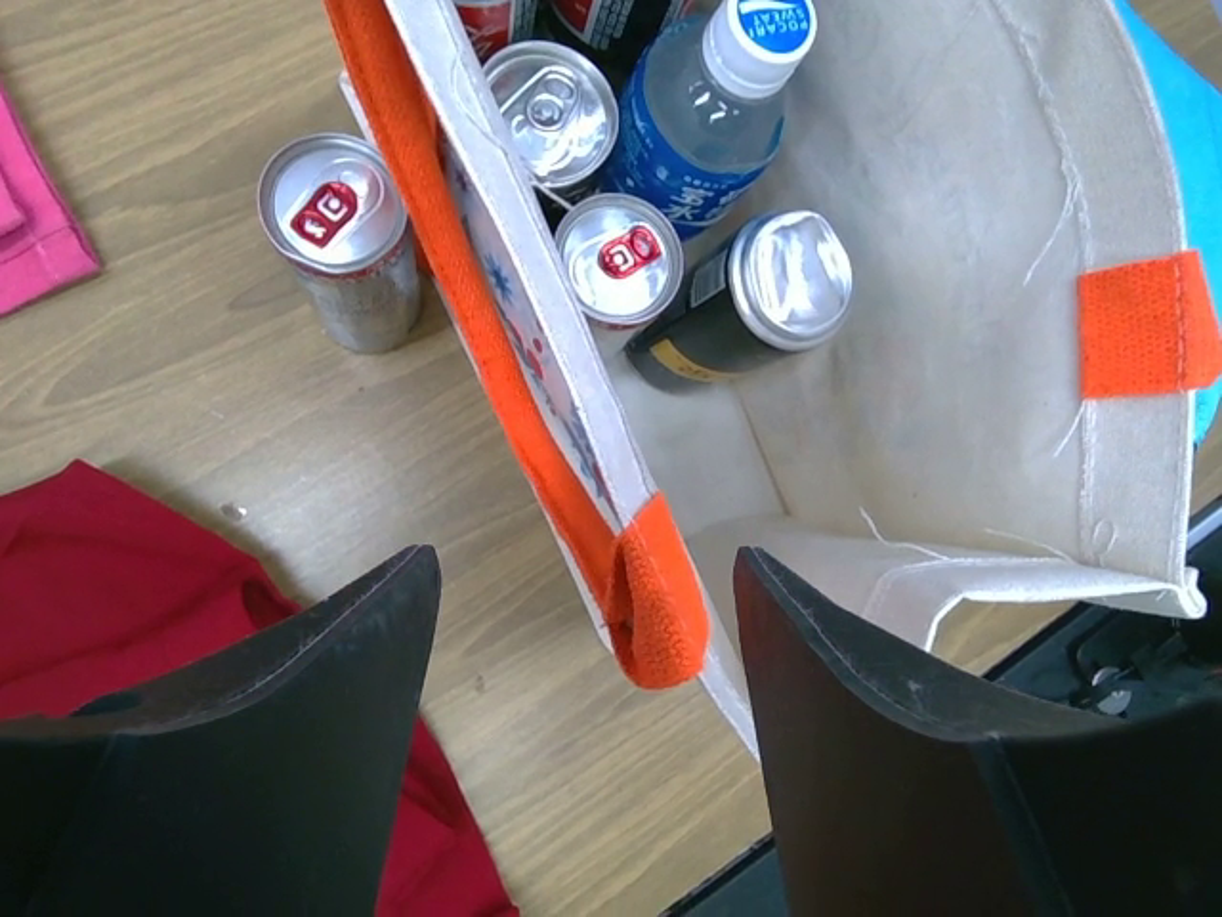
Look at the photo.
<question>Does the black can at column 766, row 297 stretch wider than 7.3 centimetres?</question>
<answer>no</answer>
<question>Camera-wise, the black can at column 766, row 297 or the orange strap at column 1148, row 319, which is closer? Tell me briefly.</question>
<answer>The orange strap is in front.</answer>
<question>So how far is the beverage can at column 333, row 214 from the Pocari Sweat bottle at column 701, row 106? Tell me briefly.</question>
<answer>I get 13.5 centimetres.</answer>
